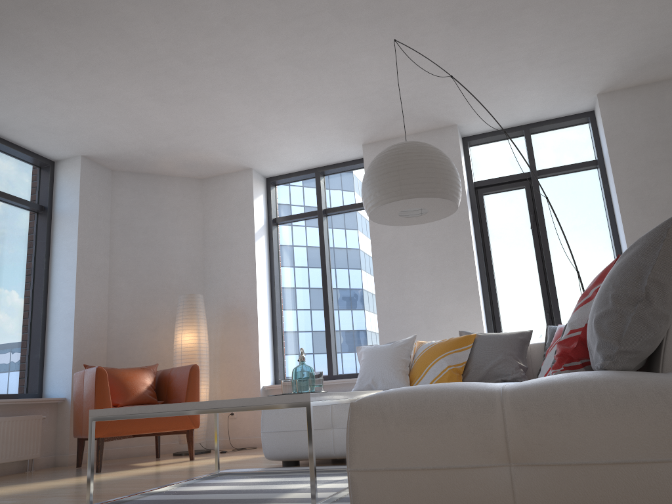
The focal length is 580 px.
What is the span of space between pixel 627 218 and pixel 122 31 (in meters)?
4.37

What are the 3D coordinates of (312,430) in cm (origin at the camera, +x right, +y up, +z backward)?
(-9, -70, -228)

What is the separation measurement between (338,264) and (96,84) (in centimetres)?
304

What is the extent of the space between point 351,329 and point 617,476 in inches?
197

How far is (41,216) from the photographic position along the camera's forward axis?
587cm

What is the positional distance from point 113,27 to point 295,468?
3193mm

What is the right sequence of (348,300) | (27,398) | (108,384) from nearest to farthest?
(108,384)
(27,398)
(348,300)

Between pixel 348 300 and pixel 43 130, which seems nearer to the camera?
pixel 43 130

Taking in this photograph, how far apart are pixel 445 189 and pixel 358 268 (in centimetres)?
317

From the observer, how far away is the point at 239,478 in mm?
3360

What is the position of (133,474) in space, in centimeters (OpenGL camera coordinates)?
(-144, -158, -413)

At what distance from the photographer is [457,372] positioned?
13.6 feet

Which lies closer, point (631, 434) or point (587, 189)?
point (631, 434)

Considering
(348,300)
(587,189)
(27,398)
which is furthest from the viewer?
(348,300)

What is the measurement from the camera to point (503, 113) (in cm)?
569

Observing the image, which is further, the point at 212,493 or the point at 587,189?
the point at 587,189

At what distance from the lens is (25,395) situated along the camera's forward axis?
5.29 meters

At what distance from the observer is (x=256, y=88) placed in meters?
4.91

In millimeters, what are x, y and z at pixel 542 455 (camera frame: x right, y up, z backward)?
(484, -476, -1364)

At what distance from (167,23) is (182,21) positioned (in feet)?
0.36

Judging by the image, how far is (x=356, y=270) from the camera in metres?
6.38

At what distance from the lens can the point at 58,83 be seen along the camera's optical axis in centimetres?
463

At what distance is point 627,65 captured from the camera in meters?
4.96
